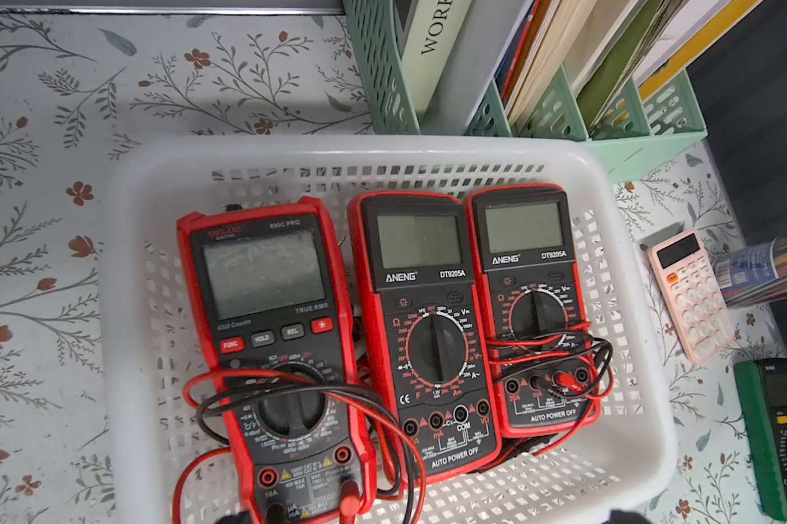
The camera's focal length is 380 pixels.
From the camera's viewpoint, on which side of the red meter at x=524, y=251 is the green multimeter at x=771, y=388 located: right or left? Answer: right
If I want a cropped picture showing the red meter without the green multimeter at x=771, y=388, should I cut from the left or right side? Answer: right
First claim: the green multimeter at x=771, y=388 is not nearer the camera than the red-and-black multimeter at x=409, y=230. Second claim: the red-and-black multimeter at x=409, y=230 is not nearer the camera than the green multimeter at x=771, y=388. Which is mistaken, the second claim or the first claim? Answer: the second claim
Towing the red meter and the green multimeter at x=771, y=388 away from the lens together, is the red meter the trailing one? Answer: yes
Would the green multimeter at x=771, y=388 have a smaller row number than the red meter in an image array where row 0 is the top? Answer: no
